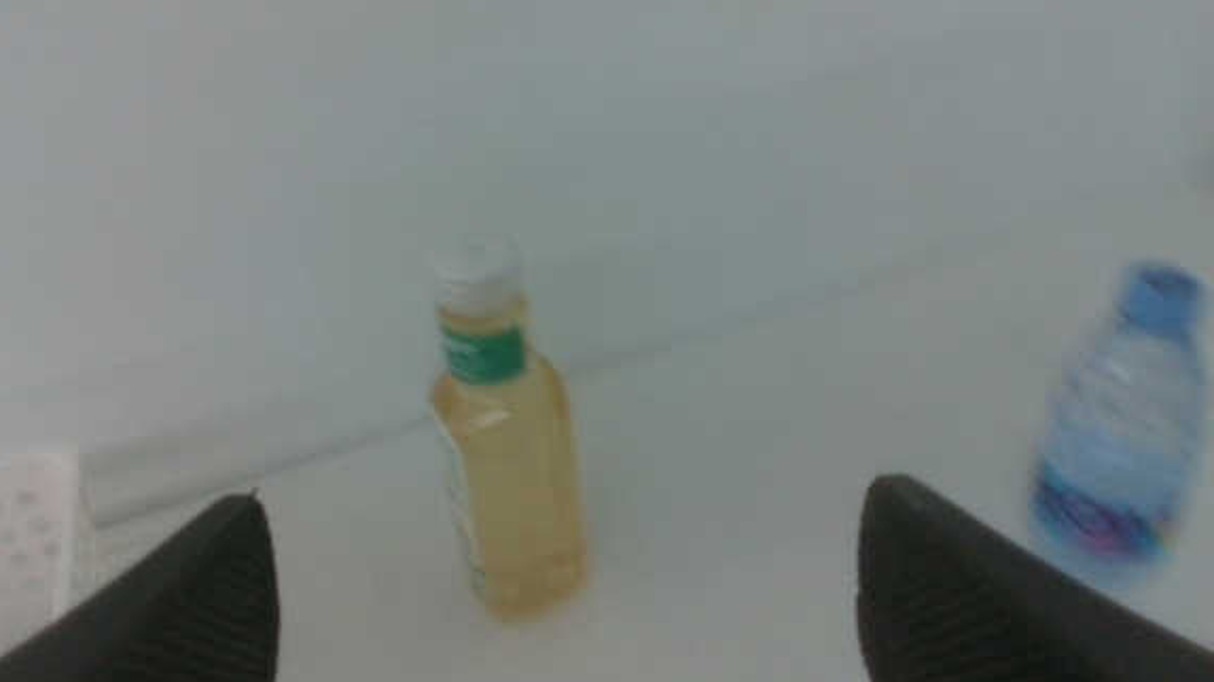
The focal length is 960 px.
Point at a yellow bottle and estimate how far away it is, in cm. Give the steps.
Position in the image: (503, 456)
Edges: (442, 442), (570, 415)
Apparent span = √((570 − 442)² + (442 − 415)²) = 131 px
Physical span ≈ 6.1 cm
Distance = focal length × physical span ÷ apparent span = 960 × 6.1 ÷ 131 = 44.7 cm
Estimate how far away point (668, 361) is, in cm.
67.3
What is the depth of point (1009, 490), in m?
0.546
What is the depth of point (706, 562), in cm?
52.8
